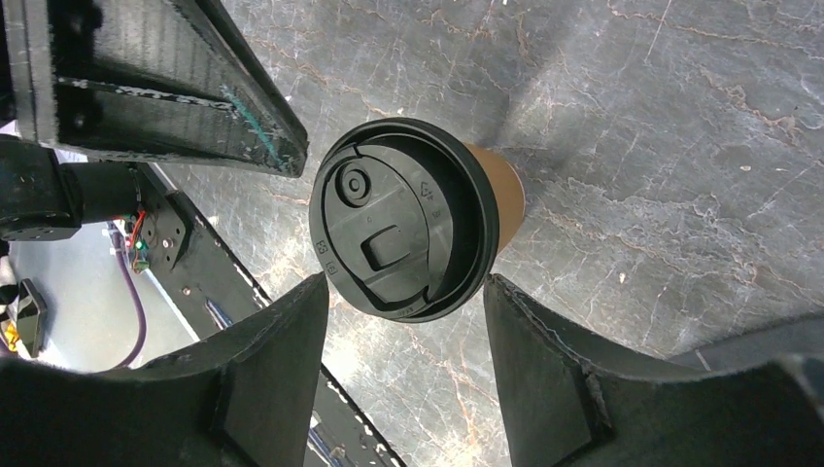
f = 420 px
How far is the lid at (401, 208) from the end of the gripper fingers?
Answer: 2.9 centimetres
